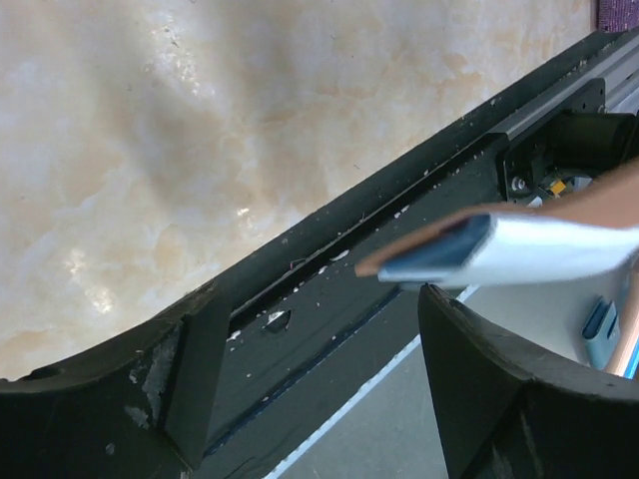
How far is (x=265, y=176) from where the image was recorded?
25.4 cm

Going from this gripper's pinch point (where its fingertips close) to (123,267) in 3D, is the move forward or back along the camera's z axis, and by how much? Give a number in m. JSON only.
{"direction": "forward", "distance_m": 0.068}

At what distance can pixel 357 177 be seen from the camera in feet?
0.97

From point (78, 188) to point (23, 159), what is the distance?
0.02 m

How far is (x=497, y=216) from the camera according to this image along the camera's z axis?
0.449 feet

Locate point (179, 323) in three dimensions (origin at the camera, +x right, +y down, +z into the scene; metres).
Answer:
(-0.033, 0.020, 0.102)

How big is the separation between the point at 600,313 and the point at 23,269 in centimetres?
69.4

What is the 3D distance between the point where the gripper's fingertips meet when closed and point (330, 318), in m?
0.17

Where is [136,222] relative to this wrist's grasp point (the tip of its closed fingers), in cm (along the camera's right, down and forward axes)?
(-9.2, -2.8, 6.6)

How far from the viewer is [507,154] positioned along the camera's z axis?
38.8 centimetres

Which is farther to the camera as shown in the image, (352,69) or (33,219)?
(352,69)

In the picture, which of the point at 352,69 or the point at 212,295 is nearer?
the point at 212,295

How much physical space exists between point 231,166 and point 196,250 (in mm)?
51

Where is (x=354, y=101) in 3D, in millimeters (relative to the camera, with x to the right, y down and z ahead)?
(23, -90, 280)

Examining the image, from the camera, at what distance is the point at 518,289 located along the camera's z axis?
0.47 m

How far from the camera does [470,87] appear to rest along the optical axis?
1.140ft

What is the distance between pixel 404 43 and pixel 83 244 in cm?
23.6

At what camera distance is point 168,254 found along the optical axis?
0.23 meters

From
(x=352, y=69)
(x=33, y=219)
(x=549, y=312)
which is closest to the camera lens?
(x=33, y=219)

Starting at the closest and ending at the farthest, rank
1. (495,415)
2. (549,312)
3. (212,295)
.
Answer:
(495,415) < (212,295) < (549,312)

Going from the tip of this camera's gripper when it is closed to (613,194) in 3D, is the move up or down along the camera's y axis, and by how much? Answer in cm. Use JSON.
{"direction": "up", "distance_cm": 3.1}

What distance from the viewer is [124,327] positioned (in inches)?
8.84

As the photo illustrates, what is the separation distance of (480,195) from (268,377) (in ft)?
0.81

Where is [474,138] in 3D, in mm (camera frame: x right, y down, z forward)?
(136, -89, 377)

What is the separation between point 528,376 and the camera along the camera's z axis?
0.07 meters

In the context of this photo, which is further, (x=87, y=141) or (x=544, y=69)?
(x=544, y=69)
